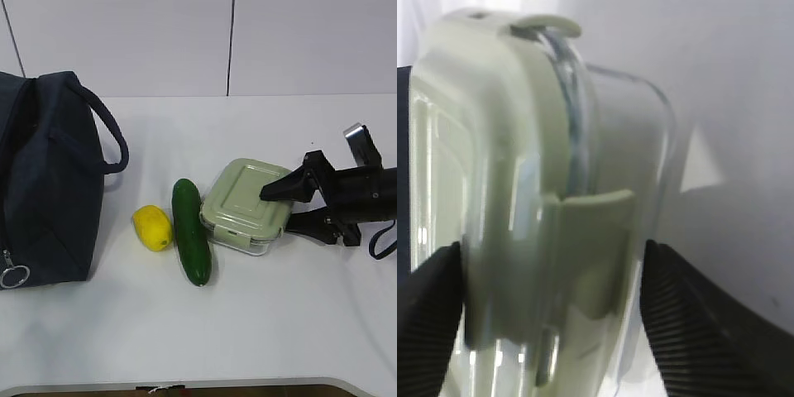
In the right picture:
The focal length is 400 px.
The distance from the gripper fingertips to the lunch box at <537, 215> is what, in centimeters?
=> 3.9 cm.
